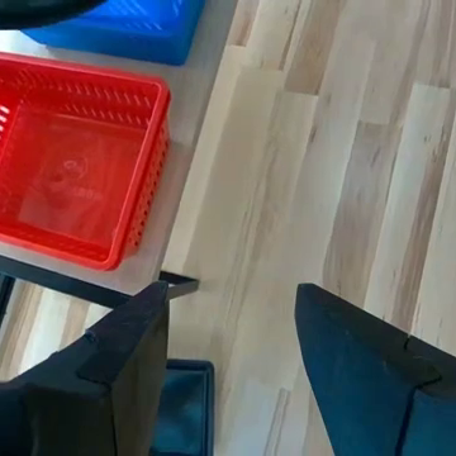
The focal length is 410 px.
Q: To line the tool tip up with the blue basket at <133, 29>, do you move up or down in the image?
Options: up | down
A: up
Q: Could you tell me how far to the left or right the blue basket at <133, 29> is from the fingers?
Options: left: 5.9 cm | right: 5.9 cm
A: left: 5.9 cm
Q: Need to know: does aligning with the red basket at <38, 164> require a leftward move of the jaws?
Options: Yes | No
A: Yes
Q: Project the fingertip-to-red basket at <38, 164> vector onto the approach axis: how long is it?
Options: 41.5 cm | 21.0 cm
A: 21.0 cm
